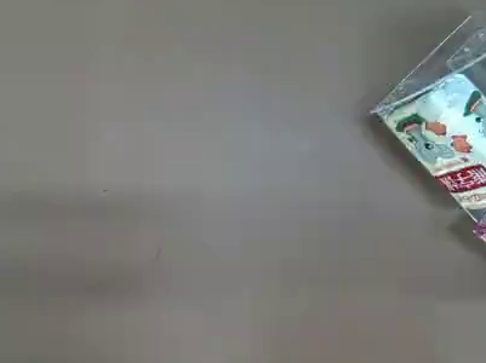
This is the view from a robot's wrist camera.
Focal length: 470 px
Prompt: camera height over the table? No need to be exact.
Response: 55 centimetres

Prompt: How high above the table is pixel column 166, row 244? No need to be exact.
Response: 0 centimetres

